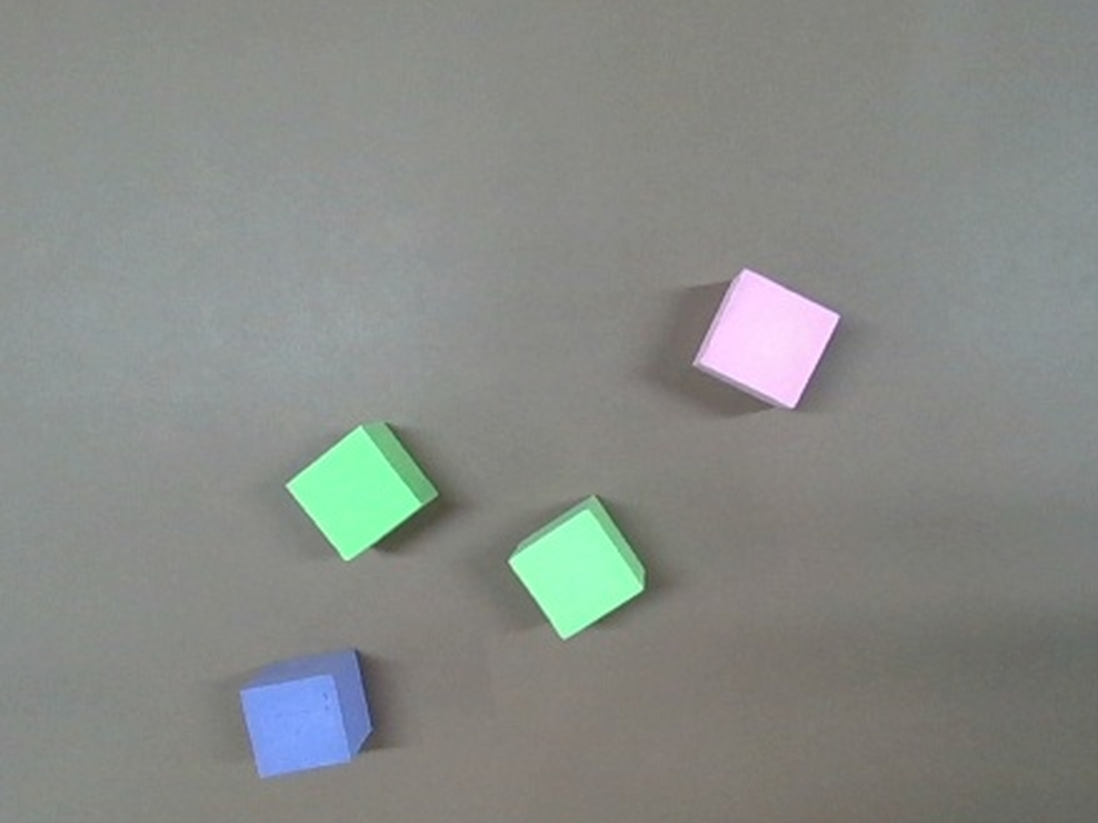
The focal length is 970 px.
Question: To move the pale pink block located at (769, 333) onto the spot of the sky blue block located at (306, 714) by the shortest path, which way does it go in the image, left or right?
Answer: left

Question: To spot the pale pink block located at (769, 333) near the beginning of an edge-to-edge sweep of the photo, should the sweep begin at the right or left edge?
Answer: right

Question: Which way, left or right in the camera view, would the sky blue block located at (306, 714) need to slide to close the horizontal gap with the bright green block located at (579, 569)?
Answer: right

